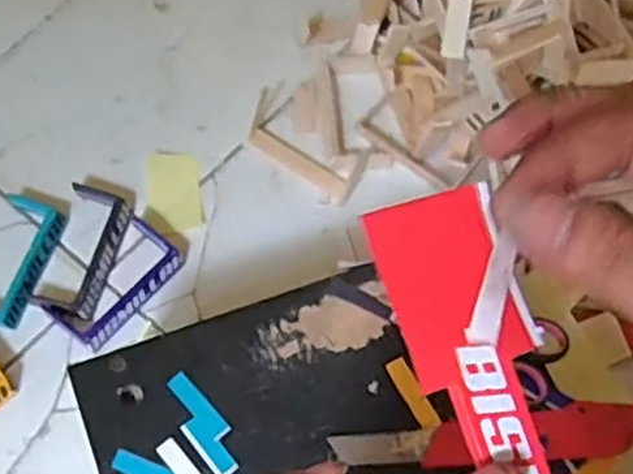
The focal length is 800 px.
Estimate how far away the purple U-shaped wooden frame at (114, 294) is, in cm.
63.9
